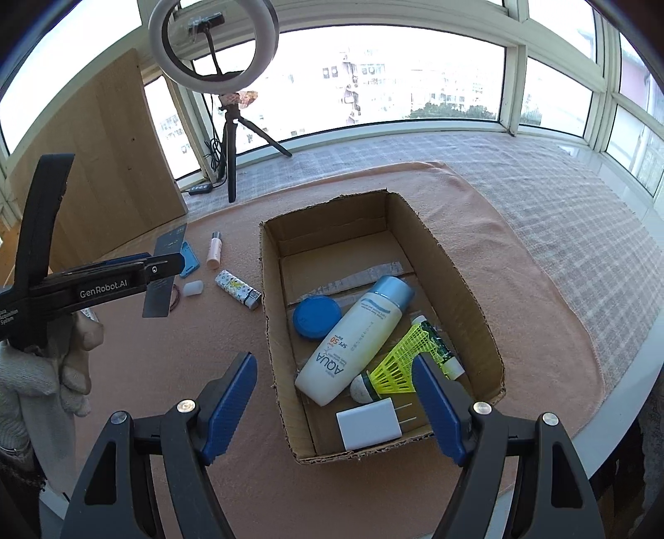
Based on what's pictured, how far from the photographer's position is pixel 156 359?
26.2 cm

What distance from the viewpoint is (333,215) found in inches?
11.84

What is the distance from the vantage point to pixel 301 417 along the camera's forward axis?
19.0 centimetres

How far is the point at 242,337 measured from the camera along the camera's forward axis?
0.268 meters

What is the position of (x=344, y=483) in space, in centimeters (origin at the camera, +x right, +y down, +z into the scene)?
(0.9, 16.6, 17.1)

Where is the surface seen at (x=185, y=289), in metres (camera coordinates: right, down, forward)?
(-0.203, 0.002, 0.312)

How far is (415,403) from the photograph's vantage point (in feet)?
0.655

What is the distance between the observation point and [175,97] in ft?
1.107

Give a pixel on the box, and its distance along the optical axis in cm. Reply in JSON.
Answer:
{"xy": [443, 290], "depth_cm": 23.2}

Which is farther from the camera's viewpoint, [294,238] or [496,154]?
[496,154]

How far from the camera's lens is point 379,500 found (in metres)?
0.157

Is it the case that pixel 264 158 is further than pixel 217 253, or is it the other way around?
pixel 264 158

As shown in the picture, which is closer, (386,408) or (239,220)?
(386,408)

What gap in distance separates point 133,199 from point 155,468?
1.617 feet

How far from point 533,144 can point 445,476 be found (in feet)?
2.922

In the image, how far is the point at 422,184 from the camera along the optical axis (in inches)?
15.60

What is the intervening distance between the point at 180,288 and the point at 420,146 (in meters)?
0.559

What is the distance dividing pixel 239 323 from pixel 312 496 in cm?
20.2
